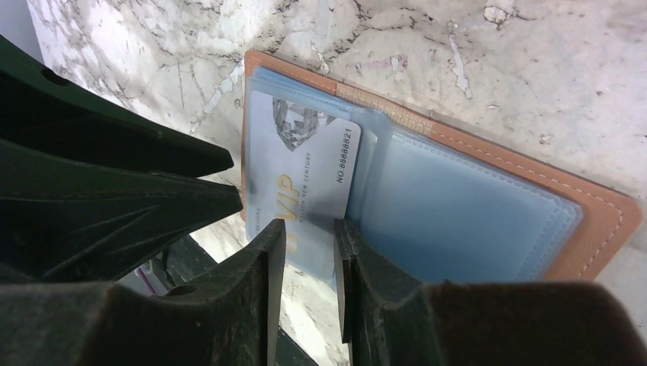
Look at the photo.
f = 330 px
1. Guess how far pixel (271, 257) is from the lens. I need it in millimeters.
Approximately 108 mm.
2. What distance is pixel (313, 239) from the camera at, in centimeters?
Depth: 16.5 cm.
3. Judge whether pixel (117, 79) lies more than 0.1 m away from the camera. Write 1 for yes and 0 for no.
1
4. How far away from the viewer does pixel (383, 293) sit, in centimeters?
I'd estimate 6.8 cm.
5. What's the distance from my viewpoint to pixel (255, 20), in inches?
Its depth is about 6.1 in.
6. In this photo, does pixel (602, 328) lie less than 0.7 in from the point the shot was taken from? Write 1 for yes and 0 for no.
0
